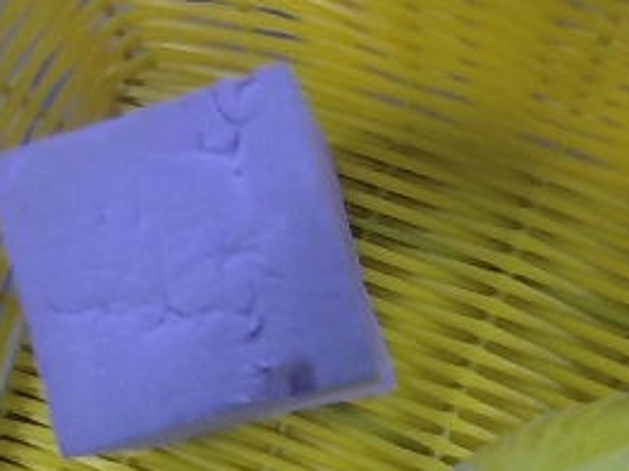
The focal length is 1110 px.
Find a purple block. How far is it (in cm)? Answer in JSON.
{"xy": [175, 230], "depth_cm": 19.7}
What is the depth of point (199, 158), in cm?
19.7
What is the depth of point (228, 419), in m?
0.199
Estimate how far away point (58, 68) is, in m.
0.251
